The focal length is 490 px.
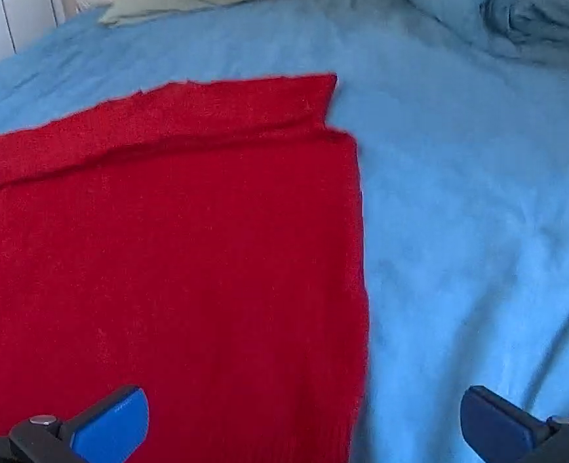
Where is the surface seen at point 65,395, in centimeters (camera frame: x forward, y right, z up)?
(20.4, -10.4, -7.4)

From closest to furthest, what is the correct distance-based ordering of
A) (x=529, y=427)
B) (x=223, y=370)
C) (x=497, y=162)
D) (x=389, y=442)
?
(x=529, y=427)
(x=389, y=442)
(x=223, y=370)
(x=497, y=162)

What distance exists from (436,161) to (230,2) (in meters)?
1.136

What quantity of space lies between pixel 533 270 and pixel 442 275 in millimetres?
56

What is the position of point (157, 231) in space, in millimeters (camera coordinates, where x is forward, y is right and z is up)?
(314, -83, 1)

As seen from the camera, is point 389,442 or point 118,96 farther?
point 118,96

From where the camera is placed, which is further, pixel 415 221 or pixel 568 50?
pixel 568 50

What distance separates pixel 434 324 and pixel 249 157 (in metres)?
0.227

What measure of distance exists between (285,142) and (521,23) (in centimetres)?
46.7

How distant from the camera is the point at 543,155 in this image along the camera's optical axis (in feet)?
1.215

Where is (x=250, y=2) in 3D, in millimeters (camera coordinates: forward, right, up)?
(1290, -99, 659)

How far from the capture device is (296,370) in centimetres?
21.2

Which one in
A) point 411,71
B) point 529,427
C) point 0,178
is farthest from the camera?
point 411,71

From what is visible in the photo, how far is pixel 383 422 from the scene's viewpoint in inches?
7.21

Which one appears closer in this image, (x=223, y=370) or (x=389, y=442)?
(x=389, y=442)

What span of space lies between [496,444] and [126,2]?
1.505 meters

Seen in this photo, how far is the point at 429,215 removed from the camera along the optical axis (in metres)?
0.306

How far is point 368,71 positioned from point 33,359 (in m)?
0.506

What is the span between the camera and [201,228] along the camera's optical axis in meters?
0.311

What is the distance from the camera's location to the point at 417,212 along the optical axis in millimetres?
310

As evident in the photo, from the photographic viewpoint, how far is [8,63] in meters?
1.160

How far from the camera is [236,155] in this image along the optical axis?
1.321 feet

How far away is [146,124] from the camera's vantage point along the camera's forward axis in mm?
508
